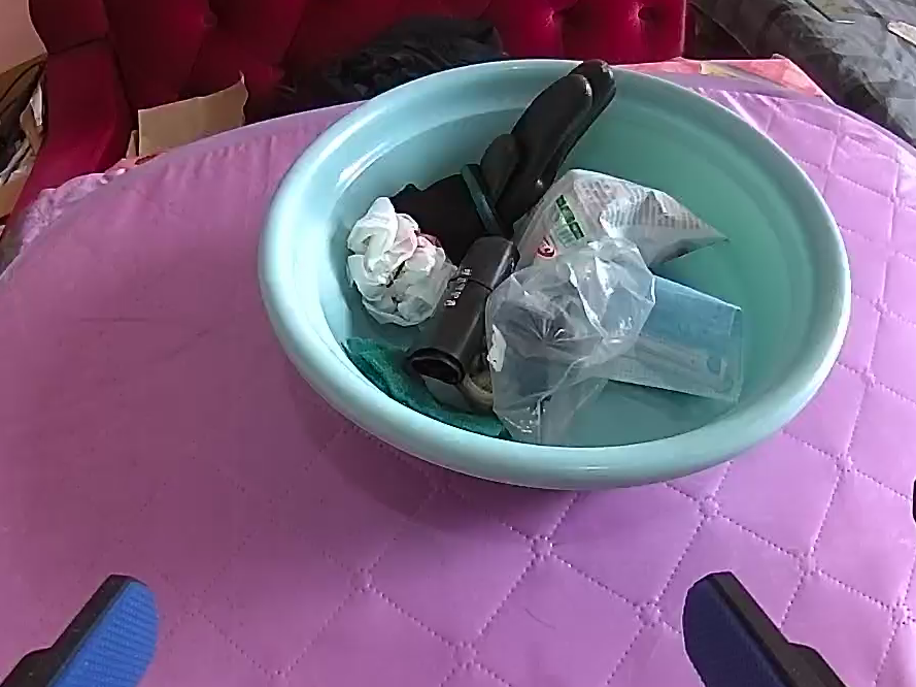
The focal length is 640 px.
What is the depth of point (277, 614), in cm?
27.7
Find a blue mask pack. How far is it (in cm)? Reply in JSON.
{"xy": [693, 345], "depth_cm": 26.5}
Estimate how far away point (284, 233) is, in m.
0.274
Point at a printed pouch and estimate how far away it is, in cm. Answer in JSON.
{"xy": [618, 216], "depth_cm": 29.2}
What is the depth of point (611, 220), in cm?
29.2
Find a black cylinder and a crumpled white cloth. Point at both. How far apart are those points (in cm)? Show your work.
Black cylinder: pixel (463, 314), depth ≈ 28.2 cm
Crumpled white cloth: pixel (389, 261), depth ≈ 31.7 cm
Difference across the image ≈ 4.7 cm
Depth difference = 31.7 − 28.2 = 3.5 cm
Distance = √(difference across the image² + depth difference²) = √(4.7² + 3.5²) = 5.9 cm
